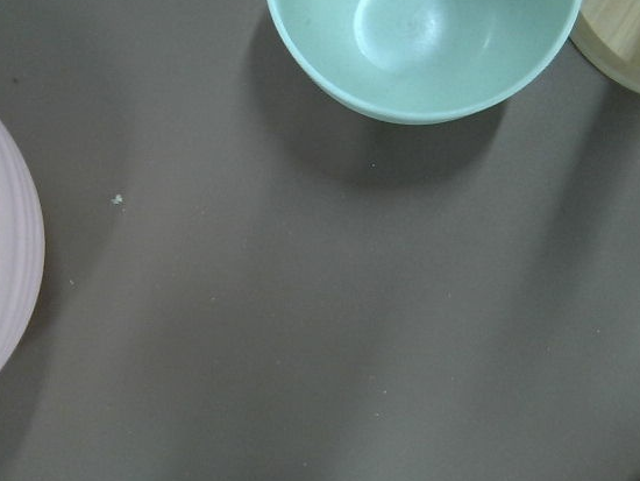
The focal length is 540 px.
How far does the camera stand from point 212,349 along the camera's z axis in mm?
275

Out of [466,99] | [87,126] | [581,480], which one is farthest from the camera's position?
[87,126]

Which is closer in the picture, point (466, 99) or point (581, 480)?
point (466, 99)

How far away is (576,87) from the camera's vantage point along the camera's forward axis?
0.278m

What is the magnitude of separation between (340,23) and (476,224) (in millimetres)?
123

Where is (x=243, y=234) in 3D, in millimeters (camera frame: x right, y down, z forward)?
(-39, -3, 279)

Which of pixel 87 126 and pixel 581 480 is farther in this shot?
pixel 87 126

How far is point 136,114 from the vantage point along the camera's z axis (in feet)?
0.937

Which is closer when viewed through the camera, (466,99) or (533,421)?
(466,99)

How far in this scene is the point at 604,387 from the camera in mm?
266

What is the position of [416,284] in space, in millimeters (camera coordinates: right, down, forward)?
(49, 23, 274)

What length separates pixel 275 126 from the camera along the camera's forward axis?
0.282 meters

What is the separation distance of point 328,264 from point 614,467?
0.174 metres

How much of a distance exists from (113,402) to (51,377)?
0.115ft

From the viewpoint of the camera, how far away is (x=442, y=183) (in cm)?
27.7

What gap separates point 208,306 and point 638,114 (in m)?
0.241

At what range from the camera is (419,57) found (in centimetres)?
27.4

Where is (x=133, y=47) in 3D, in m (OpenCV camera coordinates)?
(-0.099, -0.103, 0.289)

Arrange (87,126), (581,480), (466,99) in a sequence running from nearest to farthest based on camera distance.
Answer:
(466,99), (581,480), (87,126)

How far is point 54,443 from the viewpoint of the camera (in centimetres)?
27.5

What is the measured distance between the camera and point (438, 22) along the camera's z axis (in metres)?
0.275

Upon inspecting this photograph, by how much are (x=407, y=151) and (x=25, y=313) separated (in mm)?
192

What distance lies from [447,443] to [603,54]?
0.210 metres
